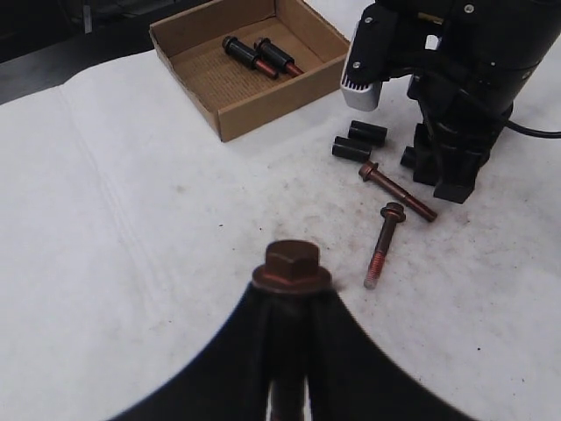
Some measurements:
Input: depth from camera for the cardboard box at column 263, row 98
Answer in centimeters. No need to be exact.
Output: approximately 40 cm
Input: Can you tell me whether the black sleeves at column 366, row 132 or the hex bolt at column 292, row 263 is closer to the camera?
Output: the hex bolt
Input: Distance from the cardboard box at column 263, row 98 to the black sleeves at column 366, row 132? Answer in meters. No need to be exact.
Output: approximately 0.10 m
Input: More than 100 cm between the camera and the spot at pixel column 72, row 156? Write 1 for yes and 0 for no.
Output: 0
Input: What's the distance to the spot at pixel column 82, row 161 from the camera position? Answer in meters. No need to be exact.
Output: approximately 0.40 m
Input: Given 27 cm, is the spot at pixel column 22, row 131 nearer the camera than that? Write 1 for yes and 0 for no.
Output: 0
